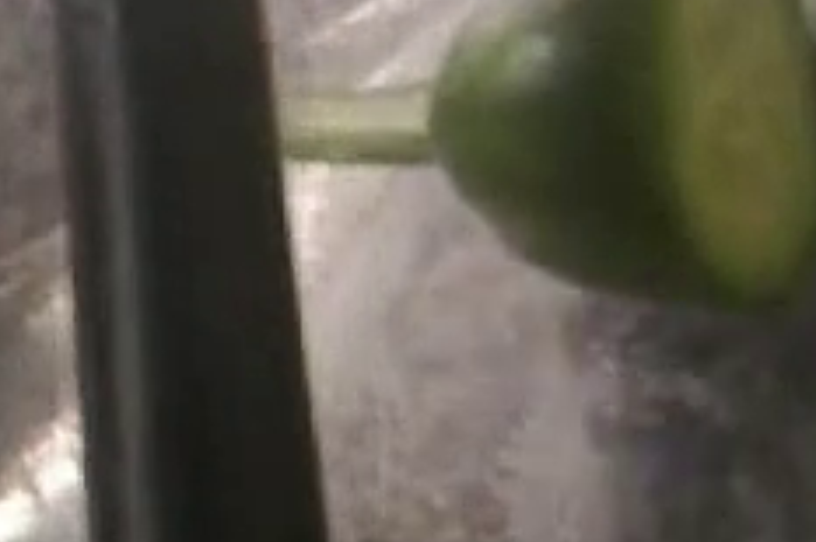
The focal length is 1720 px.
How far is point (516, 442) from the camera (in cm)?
14.3
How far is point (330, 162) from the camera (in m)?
0.151
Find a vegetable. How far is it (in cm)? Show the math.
Pixel: (628, 124)
Edges: (515, 15), (663, 296)
Apparent size = √((663 − 515)² + (296 − 15)²) = 318 px
Physical size ≈ 2.1 cm
Depth = focal length × physical size / apparent size = 1720 × 2.1 / 318 = 11.4 cm
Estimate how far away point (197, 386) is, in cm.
10.3
